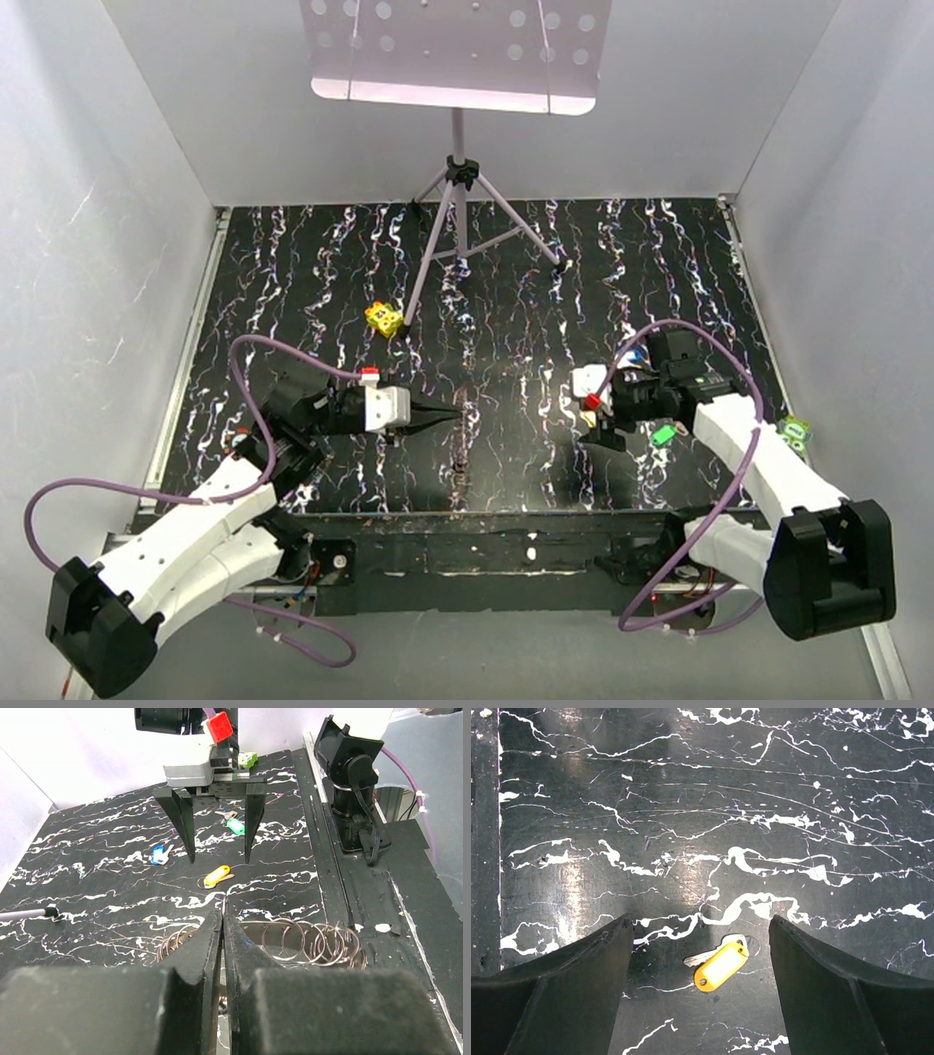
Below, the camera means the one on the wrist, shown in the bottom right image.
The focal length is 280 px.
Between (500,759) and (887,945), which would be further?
(887,945)

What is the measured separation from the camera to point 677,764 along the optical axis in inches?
9.06

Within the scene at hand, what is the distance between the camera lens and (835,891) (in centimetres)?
25.6

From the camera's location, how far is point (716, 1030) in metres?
0.230

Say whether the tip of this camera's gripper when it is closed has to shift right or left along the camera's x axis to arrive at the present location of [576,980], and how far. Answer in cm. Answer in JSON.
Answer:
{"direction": "left", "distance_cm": 3.6}

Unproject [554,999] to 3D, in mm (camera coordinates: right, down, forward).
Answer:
(-37, 29, 71)

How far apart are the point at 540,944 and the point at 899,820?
1.098ft

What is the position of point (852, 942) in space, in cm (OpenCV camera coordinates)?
(13.7, 5.3, 25.9)

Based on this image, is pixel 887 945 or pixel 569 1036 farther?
pixel 887 945

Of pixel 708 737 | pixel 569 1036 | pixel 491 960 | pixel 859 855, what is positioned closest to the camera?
pixel 569 1036

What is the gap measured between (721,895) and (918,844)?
8.22 inches

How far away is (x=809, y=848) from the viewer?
252 mm

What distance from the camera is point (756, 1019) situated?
0.237m

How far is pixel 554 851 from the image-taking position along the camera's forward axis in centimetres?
20.9

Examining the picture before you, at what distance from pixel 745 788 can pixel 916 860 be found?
188 millimetres

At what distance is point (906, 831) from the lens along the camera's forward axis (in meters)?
0.275

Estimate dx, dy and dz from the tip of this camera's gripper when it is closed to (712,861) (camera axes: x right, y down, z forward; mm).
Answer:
(10, -38, 85)

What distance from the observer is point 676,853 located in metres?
0.228

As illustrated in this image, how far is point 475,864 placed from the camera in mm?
202

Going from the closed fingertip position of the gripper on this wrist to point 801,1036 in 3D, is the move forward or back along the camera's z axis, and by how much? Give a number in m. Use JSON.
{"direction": "back", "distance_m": 0.050}

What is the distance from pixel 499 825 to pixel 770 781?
21.6 cm

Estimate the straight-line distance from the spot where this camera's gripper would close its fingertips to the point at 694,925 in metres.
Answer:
0.081

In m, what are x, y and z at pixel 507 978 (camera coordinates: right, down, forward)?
(-0.046, 0.022, 0.066)

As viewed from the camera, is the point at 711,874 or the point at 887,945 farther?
the point at 887,945

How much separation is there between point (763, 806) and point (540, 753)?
0.588ft

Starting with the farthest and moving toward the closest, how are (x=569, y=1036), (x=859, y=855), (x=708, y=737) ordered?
(x=859, y=855) > (x=708, y=737) > (x=569, y=1036)

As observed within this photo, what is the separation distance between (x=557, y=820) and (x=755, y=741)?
0.578 feet
